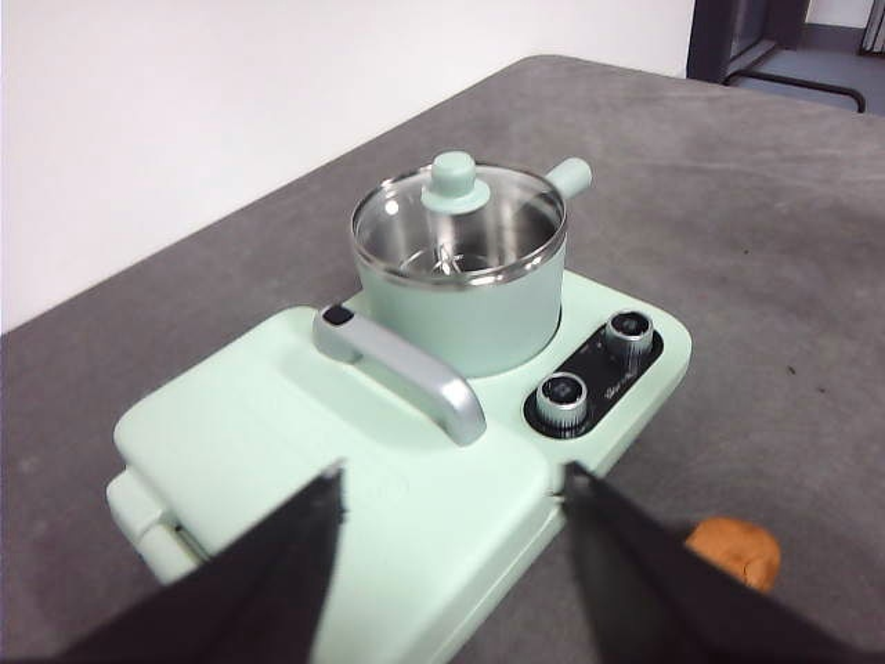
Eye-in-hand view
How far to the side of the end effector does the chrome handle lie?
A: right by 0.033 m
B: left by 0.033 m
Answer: B
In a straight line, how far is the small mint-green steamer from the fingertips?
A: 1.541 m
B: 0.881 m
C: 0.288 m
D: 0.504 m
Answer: C
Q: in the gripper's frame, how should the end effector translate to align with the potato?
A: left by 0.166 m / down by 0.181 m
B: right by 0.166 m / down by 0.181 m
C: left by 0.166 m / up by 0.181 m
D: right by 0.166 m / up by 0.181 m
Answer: B
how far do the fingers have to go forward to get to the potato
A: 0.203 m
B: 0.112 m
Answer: A
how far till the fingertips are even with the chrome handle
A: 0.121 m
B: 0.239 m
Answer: B
